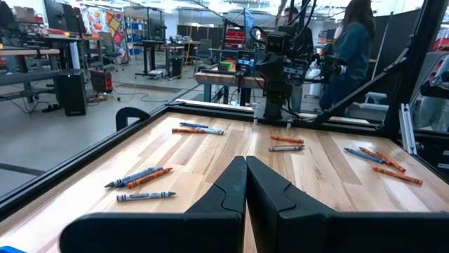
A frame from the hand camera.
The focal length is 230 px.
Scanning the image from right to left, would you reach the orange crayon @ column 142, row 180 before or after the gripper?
after
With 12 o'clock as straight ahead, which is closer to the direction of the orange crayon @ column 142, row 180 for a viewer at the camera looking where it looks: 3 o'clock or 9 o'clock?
9 o'clock
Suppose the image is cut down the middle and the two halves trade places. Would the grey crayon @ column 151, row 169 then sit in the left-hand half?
no
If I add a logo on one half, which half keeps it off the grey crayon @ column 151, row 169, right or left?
right
